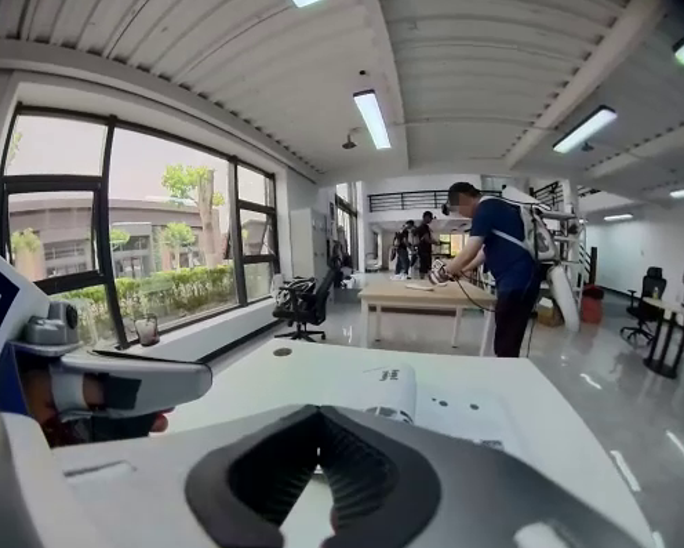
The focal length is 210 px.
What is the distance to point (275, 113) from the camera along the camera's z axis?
2226 millimetres

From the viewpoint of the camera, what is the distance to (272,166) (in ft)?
10.265

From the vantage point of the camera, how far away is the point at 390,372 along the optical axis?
368 millimetres

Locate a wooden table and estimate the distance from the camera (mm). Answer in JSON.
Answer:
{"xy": [422, 297], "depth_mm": 1386}

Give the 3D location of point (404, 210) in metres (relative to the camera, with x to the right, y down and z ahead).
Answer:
(1.671, -1.700, 5.448)

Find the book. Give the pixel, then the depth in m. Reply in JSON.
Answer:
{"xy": [428, 400], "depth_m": 0.324}

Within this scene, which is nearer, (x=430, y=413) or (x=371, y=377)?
(x=430, y=413)

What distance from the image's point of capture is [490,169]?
136.15 inches

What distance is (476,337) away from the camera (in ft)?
7.791

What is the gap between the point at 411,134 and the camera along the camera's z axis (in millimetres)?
2922

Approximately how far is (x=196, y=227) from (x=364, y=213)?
14.650ft

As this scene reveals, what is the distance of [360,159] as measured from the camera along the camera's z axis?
3.826 m

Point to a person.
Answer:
[504, 275]

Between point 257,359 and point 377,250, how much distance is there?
18.031ft

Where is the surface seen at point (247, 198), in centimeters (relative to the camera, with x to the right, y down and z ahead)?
(-142.2, -120.2, 295.2)

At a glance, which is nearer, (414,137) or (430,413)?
(430,413)

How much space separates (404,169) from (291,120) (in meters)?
2.404

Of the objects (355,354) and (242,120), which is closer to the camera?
(355,354)

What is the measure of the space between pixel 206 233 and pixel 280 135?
1.798 metres

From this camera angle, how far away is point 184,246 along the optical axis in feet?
6.584
